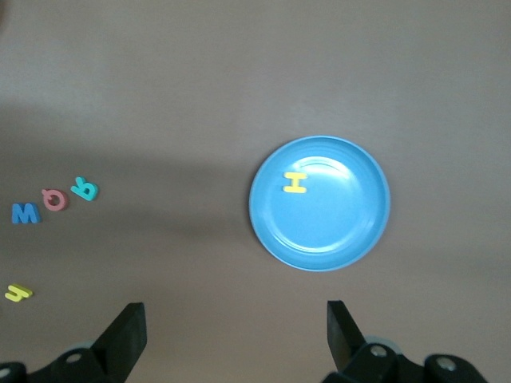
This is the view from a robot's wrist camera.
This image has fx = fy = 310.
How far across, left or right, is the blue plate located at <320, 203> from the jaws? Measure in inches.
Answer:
It comes to 4.2 inches to the right.
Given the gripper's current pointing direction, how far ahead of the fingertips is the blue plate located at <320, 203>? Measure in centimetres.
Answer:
29.6 centimetres more.
